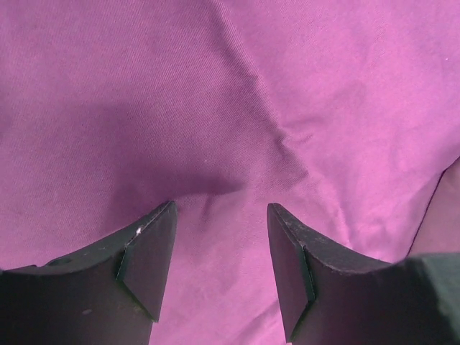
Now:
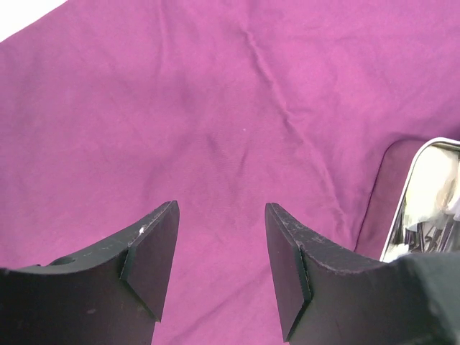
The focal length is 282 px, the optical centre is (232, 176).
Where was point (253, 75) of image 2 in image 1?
[217, 66]
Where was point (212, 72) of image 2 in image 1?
[129, 65]
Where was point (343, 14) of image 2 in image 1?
out of view
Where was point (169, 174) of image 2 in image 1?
hidden
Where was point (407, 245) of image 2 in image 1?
hidden
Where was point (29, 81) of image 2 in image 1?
out of view
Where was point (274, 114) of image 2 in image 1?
[259, 133]
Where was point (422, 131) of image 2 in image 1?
out of view
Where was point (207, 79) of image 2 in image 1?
[120, 81]
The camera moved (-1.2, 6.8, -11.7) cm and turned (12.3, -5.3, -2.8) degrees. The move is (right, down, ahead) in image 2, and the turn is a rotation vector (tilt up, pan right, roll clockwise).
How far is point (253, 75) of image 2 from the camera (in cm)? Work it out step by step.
Match in image 1: (217, 66)
Lens distortion: small
Corrected for the turn = (217, 66) rotated by (-12.3, 5.3, 2.8) degrees = (247, 131)
Shift in y = 131 - 75 = 56 px
Pixels from centre = 131 - 176 = -45 px
Depth = (focal length * move down - pixels from centre * move ahead) / shift = (282 * 6.8 - (-45) * (-11.7)) / 56 = (1917.6 - 526.5) / 56 = 1391.1 / 56 = 24.8 cm
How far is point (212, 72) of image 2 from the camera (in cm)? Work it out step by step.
Match in image 1: (129, 65)
Lens distortion: small
Corrected for the turn = (129, 65) rotated by (-12.3, 5.3, 2.8) degrees = (166, 129)
Shift in y = 129 - 72 = 57 px
Pixels from centre = 129 - 176 = -47 px
Depth = (focal length * move down - pixels from centre * move ahead) / shift = (282 * 6.8 - (-47) * (-11.7)) / 57 = (1917.6 - 549.9) / 57 = 1367.7 / 57 = 24.0 cm
